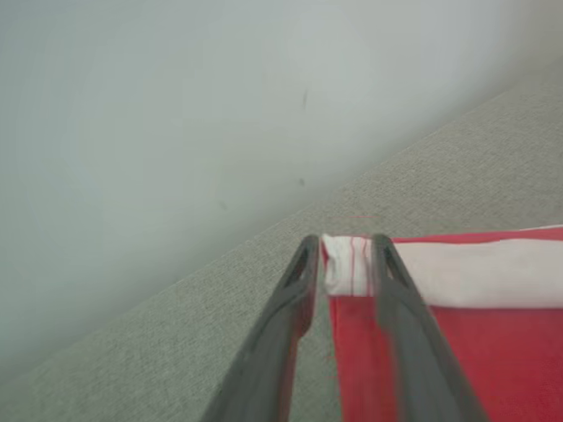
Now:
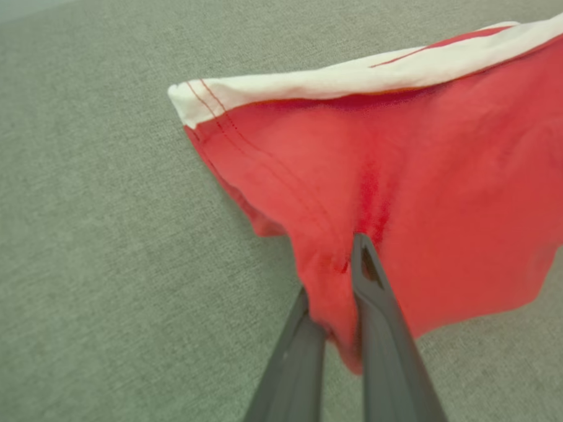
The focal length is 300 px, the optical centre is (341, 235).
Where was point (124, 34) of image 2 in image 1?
[172, 420]
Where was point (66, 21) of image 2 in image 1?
[98, 390]
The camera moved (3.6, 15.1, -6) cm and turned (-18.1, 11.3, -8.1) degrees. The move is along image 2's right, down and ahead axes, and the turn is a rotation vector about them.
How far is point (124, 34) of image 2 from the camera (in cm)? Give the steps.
In image 1: (172, 420)
Lens distortion: too large to triangulate
Depth by eye ~ 17.7 cm
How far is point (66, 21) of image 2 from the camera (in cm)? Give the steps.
In image 1: (98, 390)
Lens distortion: too large to triangulate
Depth by eye ~ 17.9 cm
